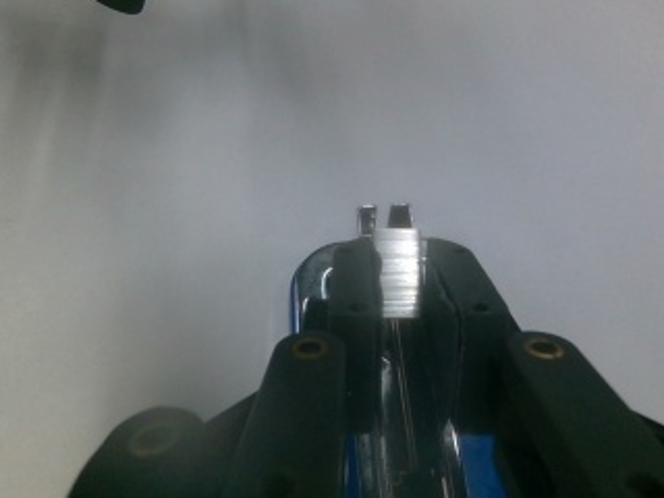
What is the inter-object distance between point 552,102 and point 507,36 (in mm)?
50

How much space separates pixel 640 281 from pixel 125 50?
24.5 cm

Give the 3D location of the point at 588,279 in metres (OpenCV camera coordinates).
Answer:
(0.090, 0.011, 0.153)

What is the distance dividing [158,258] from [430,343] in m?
0.113

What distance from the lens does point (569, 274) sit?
154mm

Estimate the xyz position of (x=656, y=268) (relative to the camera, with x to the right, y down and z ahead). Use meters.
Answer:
(0.116, 0.007, 0.153)

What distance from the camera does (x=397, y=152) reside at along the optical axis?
0.607 ft

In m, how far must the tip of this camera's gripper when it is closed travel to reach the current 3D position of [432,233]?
0.059

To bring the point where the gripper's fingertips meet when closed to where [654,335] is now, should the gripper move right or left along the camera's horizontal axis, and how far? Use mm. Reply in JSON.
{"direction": "right", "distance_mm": 91}

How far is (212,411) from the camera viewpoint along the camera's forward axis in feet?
0.446

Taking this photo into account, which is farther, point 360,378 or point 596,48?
point 596,48

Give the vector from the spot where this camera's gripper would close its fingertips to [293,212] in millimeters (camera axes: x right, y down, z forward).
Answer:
(-30, -20, 60)

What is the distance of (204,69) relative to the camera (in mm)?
214

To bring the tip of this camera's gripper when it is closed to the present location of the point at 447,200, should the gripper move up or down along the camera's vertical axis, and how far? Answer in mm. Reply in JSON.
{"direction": "up", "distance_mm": 25}

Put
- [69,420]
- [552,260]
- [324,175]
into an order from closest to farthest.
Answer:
[69,420] → [552,260] → [324,175]

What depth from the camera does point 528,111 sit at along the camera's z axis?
0.640 ft

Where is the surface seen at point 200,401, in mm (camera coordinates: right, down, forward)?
(-39, 46, 138)

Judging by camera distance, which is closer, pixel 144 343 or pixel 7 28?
pixel 144 343

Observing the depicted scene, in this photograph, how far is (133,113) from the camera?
201 millimetres

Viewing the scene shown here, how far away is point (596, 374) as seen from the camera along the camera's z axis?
0.198 feet

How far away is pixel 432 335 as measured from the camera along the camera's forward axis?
3.33 inches

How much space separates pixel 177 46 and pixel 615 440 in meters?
0.238

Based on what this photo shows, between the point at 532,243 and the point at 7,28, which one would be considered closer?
the point at 532,243

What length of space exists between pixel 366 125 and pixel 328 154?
0.074 feet

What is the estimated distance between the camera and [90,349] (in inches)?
5.81

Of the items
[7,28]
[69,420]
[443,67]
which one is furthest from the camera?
[7,28]

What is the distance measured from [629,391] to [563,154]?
0.096 meters
